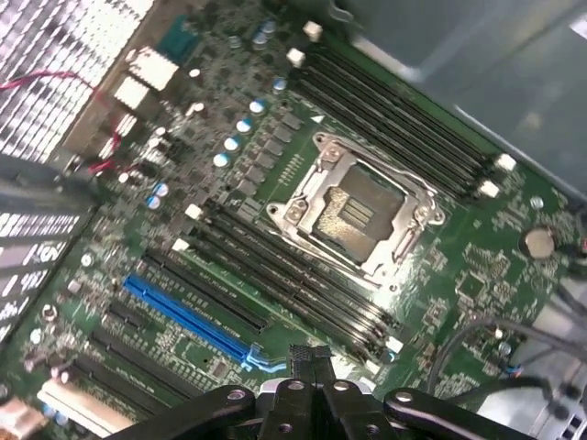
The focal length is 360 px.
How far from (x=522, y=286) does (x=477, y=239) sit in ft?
0.149

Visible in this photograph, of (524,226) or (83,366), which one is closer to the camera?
(83,366)

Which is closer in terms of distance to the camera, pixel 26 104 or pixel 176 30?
pixel 26 104

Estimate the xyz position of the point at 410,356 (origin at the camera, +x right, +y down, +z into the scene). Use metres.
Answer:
(0.079, 0.088, 0.240)

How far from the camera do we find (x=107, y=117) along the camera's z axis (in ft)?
0.710

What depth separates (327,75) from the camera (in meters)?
0.236

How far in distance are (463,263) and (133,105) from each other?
9.06 inches

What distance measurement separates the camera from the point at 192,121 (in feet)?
0.772

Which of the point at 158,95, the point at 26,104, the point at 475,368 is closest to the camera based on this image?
the point at 26,104

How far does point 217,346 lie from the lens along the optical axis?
0.741 ft

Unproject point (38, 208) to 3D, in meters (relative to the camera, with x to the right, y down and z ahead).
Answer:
(-0.127, -0.008, 0.177)

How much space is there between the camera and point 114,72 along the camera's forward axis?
200 millimetres

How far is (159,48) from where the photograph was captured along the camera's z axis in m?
0.221

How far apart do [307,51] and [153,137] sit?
111 mm

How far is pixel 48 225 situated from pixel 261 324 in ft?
0.438

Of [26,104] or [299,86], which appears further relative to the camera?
[299,86]

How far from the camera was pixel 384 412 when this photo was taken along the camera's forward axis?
3.58 inches

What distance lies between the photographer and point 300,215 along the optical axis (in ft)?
0.760

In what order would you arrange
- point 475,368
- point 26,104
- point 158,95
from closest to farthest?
1. point 26,104
2. point 158,95
3. point 475,368

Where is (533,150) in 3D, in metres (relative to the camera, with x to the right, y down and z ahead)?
(0.154, -0.047, 0.229)

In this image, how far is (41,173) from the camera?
0.645ft

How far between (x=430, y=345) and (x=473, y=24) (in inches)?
7.47

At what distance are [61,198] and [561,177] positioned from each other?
12.12 inches
